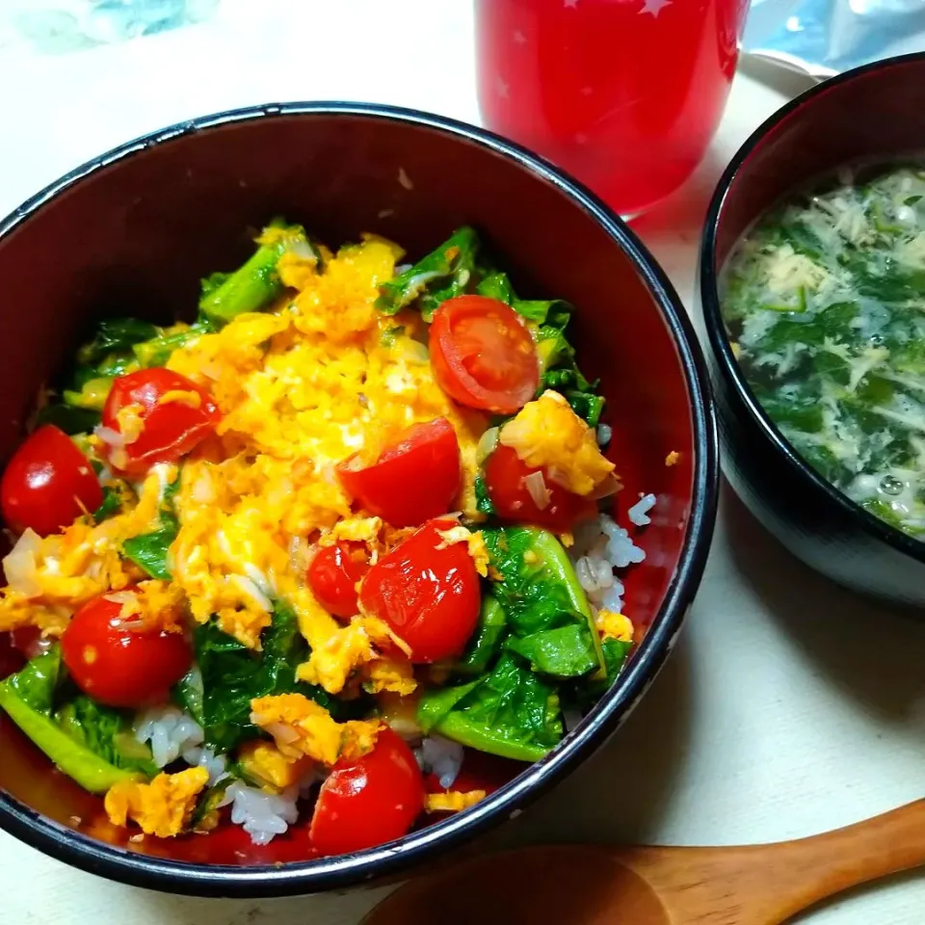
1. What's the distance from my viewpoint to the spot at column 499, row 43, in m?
0.381 metres
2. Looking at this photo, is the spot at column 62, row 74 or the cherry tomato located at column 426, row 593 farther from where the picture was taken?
the spot at column 62, row 74
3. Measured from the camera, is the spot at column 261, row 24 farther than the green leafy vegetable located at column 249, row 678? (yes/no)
yes
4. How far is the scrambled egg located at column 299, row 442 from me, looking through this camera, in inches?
13.8 inches
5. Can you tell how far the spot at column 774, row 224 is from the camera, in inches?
14.9 inches
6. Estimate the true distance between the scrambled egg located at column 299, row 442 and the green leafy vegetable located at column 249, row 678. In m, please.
0.056 metres
